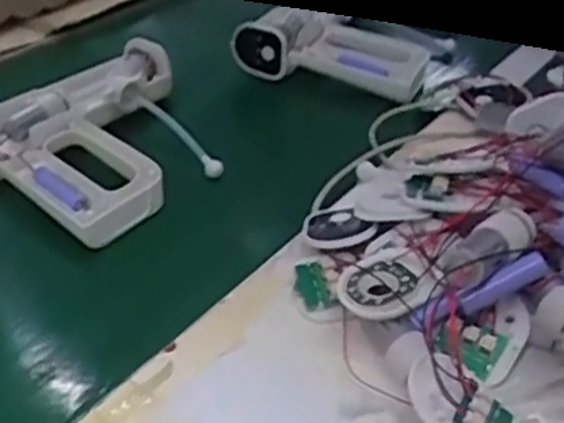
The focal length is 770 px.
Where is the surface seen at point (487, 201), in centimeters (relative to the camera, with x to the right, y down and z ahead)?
(12.7, -0.6, 47.9)

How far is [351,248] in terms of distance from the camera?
48.3cm

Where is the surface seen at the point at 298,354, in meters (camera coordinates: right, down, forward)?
(0.010, 0.082, 0.444)

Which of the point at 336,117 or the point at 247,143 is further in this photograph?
the point at 247,143

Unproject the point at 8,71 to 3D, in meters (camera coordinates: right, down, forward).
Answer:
(-0.326, -0.167, 0.917)

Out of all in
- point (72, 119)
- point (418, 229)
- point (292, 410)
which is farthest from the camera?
point (72, 119)

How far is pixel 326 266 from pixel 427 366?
11.8cm

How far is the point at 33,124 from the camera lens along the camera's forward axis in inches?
24.40

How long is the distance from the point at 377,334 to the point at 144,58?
392 mm

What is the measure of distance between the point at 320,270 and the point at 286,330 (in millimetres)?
43

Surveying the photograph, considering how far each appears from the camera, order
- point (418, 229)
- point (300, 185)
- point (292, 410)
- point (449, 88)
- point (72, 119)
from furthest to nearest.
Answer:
point (300, 185)
point (449, 88)
point (72, 119)
point (418, 229)
point (292, 410)

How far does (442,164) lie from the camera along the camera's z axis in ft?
1.648

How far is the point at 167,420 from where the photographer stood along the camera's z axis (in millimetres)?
397

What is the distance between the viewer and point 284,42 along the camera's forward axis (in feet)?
2.416

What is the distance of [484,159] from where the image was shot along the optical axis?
0.496 m

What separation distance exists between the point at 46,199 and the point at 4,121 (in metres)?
0.129

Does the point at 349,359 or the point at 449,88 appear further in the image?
the point at 449,88

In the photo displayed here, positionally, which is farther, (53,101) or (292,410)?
(53,101)

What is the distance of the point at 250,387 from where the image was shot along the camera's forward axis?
0.420 meters

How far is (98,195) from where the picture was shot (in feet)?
1.820

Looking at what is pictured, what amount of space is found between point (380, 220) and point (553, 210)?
0.103 meters

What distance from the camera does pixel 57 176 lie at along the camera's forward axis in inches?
22.37

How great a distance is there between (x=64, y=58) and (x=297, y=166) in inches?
13.52
